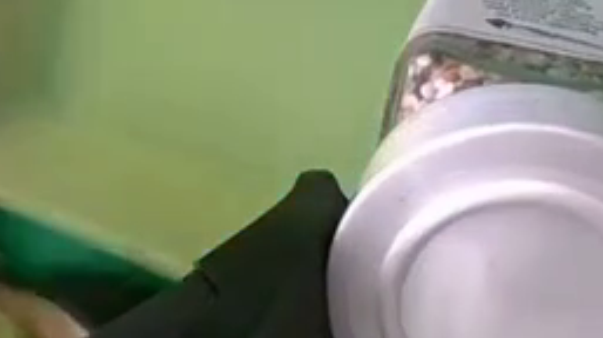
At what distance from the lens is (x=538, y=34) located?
3.98 inches

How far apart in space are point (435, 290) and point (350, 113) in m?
0.19

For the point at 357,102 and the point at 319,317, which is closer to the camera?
the point at 319,317

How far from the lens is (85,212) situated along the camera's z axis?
0.807 feet

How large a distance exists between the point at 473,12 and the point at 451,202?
3.7 cm

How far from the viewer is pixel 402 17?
262 millimetres

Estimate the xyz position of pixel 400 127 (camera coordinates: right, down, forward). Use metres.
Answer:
(0.012, -0.005, 0.092)

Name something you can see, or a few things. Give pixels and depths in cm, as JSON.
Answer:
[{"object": "white-capped jar", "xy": [533, 118], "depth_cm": 7.9}]

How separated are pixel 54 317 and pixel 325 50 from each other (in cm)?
12.2

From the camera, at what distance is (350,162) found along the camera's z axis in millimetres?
279

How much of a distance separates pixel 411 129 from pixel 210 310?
0.03m

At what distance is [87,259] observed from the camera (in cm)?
31.8

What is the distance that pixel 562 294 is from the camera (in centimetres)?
8.3

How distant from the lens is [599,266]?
0.08 m

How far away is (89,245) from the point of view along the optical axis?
1.039ft

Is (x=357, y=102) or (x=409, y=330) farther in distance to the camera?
(x=357, y=102)

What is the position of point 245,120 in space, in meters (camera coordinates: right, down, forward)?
(-0.020, -0.018, 0.289)
